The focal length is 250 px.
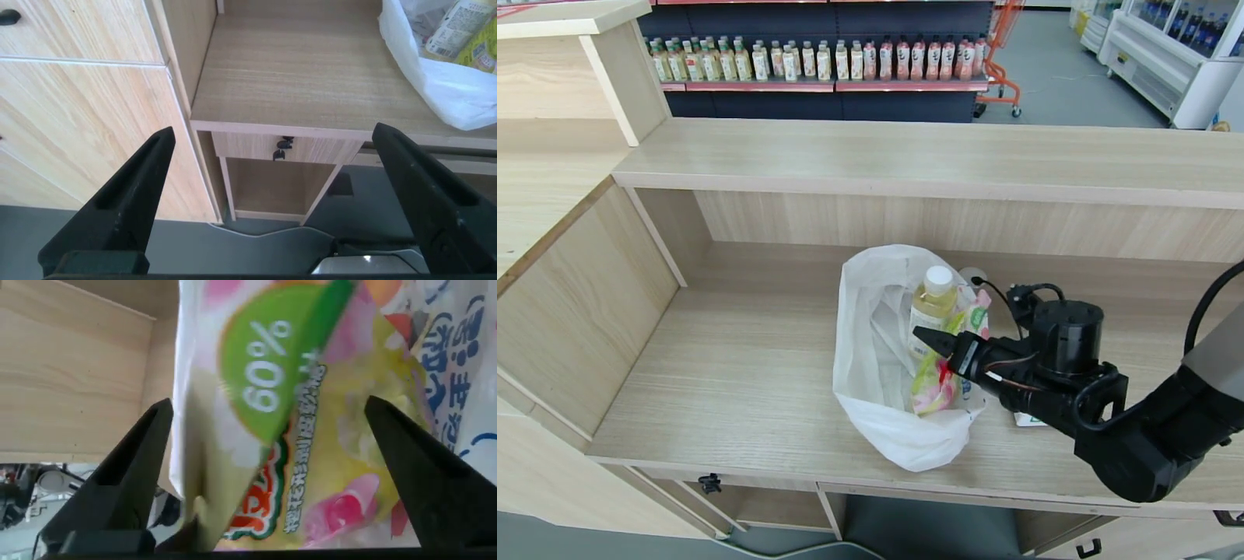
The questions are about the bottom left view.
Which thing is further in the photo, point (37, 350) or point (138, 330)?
point (138, 330)

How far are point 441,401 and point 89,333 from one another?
0.547 m

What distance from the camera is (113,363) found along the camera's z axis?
511 millimetres

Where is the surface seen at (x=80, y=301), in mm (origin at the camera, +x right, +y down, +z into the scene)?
(-304, -214, 460)

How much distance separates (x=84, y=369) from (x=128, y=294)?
17.0 centimetres

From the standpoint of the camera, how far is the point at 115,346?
509mm

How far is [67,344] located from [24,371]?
0.079 m

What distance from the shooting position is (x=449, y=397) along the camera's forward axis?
0.165 meters

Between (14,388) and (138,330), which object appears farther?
(138,330)

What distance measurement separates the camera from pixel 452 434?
16.2cm

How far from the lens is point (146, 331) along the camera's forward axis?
1.786 ft

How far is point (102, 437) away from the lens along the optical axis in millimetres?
514

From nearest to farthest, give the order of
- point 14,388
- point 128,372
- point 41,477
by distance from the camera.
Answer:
point 14,388, point 128,372, point 41,477

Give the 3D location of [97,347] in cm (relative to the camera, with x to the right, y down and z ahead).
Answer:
(-29.1, -13.9, 48.8)

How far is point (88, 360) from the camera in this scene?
0.481 m

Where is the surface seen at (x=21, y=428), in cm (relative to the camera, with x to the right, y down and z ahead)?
(-38.7, 1.4, 42.9)

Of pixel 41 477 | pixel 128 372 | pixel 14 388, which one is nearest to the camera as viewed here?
pixel 14 388

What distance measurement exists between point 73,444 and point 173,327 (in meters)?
0.293

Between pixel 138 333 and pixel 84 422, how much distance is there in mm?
212

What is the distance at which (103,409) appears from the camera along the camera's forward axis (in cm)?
51.0

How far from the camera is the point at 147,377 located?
21.43 inches

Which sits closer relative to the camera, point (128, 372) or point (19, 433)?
point (19, 433)

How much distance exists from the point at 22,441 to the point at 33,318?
20.8 cm
